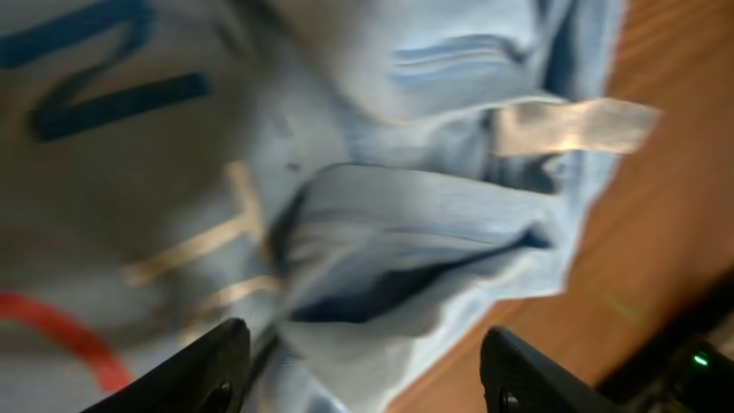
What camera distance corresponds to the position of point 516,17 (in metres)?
0.102

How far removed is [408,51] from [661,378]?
0.424 m

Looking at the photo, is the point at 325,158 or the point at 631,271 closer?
the point at 325,158

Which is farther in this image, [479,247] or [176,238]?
[479,247]

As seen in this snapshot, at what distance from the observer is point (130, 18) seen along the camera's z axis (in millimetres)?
78

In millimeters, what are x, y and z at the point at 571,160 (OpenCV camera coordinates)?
(75, -18, 136)

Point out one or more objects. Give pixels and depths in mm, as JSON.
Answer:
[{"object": "white tag", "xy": [574, 124], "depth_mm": 123}]

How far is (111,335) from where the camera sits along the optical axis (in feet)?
0.282

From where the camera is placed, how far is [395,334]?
0.117 meters

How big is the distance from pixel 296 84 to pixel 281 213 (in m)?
0.033

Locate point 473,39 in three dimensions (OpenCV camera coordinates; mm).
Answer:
(28, -45, 100)

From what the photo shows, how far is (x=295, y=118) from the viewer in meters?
0.091

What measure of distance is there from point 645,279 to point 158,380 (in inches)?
14.67

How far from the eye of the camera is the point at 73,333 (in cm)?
8.2

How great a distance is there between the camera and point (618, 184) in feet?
0.784

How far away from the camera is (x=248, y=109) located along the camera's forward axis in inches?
3.36

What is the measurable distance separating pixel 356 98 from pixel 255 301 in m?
0.063

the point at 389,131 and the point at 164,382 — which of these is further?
the point at 389,131
